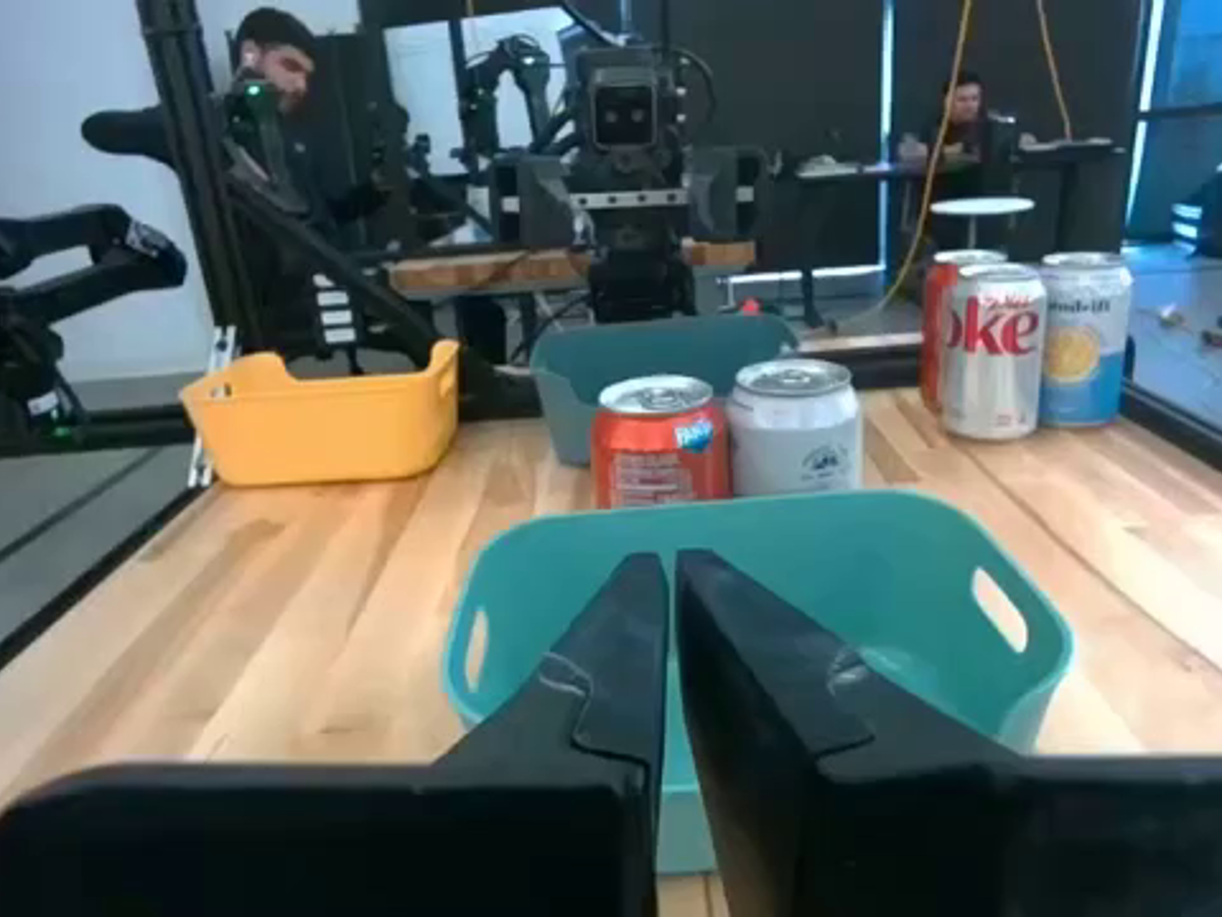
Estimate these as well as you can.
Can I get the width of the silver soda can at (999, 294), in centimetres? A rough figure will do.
~7cm

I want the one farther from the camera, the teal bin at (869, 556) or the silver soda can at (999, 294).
the silver soda can

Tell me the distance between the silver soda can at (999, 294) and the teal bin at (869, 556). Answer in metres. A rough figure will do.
~0.31m

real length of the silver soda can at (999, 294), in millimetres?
~128mm

